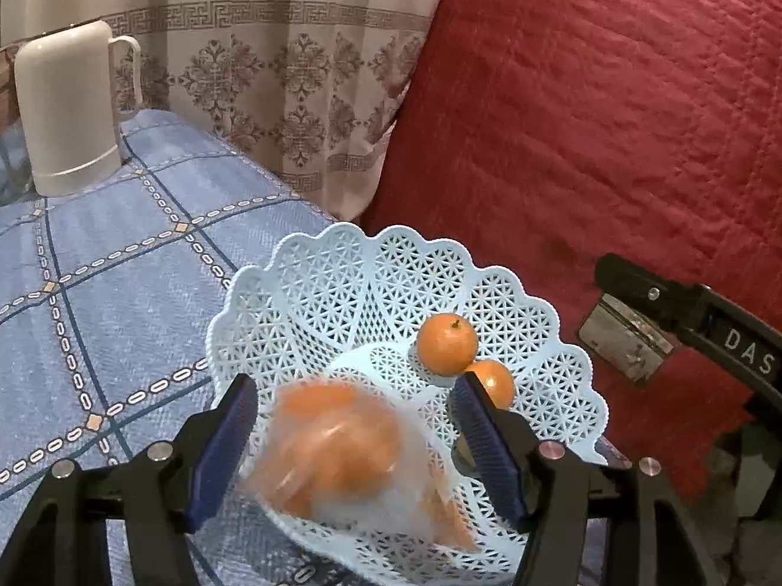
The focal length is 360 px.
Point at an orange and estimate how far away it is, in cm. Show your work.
Pixel: (445, 338)
Edges: (447, 313), (447, 376)
Apparent size = 376 - 313 = 63 px
Physical size ≈ 3.9 cm
Depth = focal length · physical size / apparent size = 360 · 3.9 / 63 = 22.3 cm
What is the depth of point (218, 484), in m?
0.07
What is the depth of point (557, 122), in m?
0.71
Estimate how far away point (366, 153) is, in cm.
93.6
